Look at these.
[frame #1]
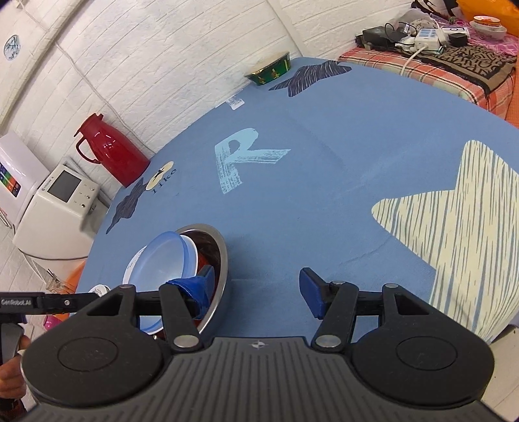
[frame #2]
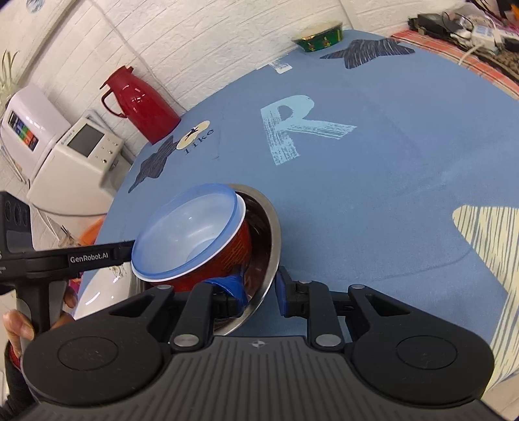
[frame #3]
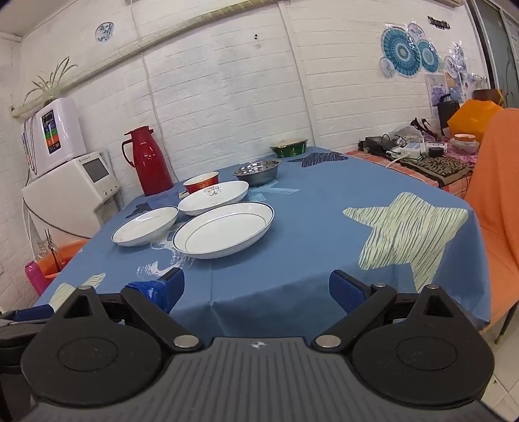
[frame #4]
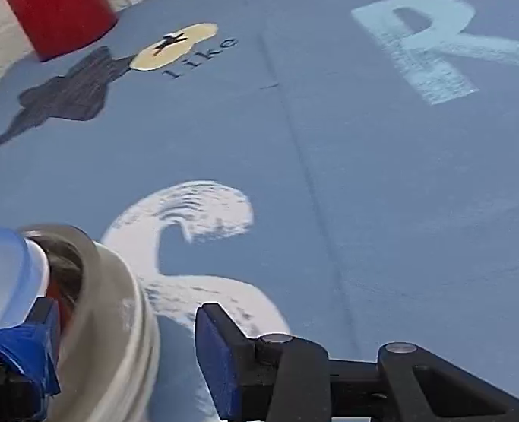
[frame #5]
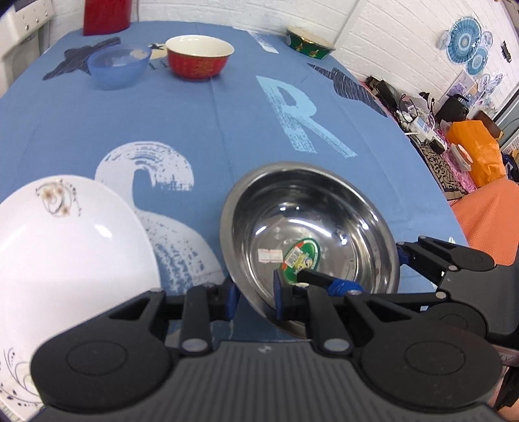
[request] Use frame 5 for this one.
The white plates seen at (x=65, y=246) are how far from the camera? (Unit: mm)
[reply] 137 millimeters
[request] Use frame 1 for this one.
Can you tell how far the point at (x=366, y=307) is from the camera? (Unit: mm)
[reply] 79 millimeters
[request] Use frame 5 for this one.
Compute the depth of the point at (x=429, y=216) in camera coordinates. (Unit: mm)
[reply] 347 millimeters
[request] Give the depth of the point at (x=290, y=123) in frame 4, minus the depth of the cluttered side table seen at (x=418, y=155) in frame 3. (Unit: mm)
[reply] -433 millimeters
